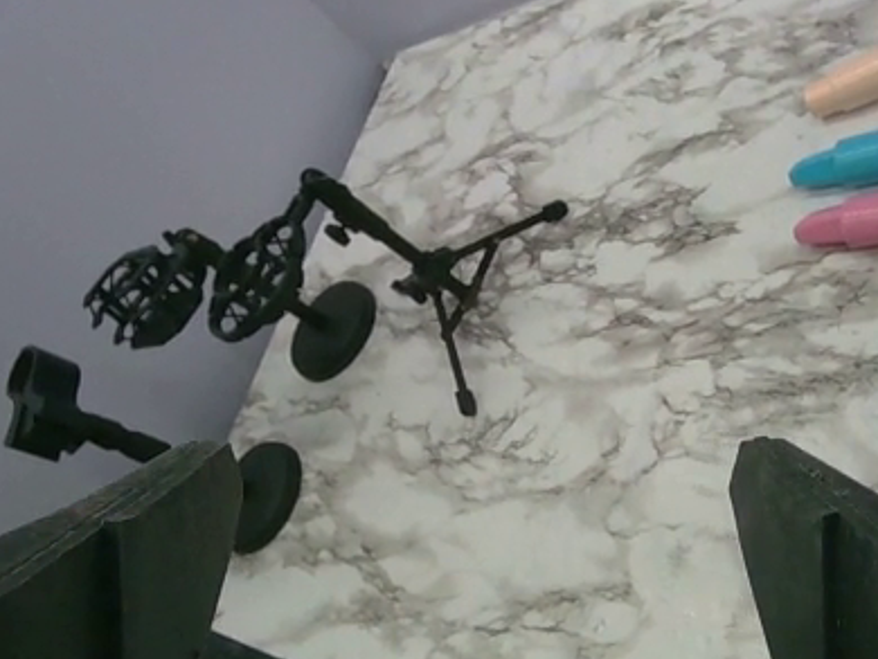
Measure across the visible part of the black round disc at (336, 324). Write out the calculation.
Physical size ~ 10.6 cm
Edge pixels: (306, 378), (360, 285)
Size in pixels = sqrt((360 - 306)**2 + (378 - 285)**2) = 108 px
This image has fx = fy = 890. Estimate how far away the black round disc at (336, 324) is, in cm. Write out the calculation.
Depth = focal length * physical size / size in pixels = 890 * 10.6 / 108 = 87.4 cm
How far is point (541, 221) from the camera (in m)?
0.77
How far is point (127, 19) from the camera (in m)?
0.91
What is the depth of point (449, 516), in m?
0.68
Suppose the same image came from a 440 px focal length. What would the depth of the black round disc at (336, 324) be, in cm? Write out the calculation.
Depth = focal length * physical size / size in pixels = 440 * 10.6 / 108 = 43.2 cm
